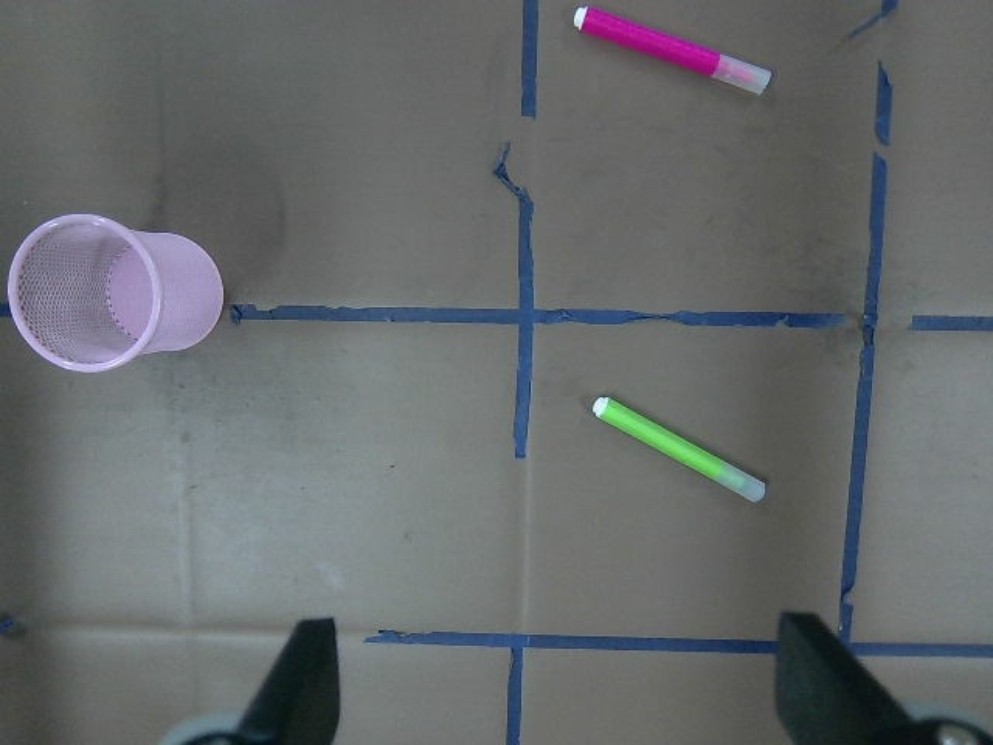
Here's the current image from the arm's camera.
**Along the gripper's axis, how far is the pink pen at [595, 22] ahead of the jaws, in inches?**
13.0 in.

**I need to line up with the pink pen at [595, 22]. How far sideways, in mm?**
49 mm right.

